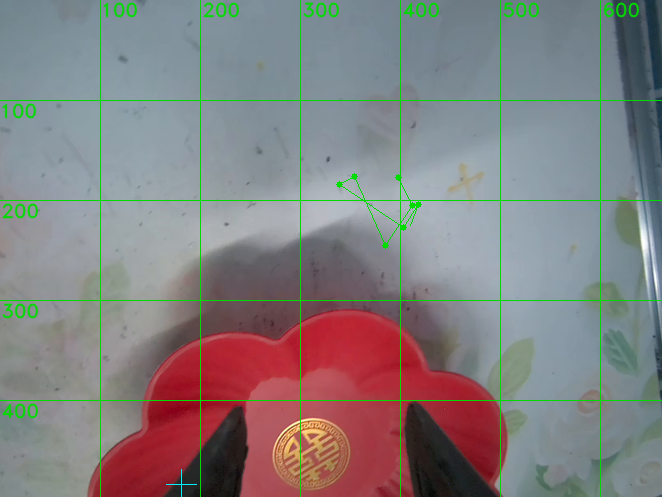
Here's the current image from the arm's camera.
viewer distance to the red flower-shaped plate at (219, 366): 16.4 cm
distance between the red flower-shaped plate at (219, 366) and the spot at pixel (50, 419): 14.7 cm
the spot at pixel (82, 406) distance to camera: 19.2 cm
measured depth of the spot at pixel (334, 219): 19.2 cm
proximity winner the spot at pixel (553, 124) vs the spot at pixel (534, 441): The spot at pixel (553, 124)
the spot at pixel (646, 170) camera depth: 20.9 cm
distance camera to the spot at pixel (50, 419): 19.1 cm
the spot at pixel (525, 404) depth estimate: 22.7 cm
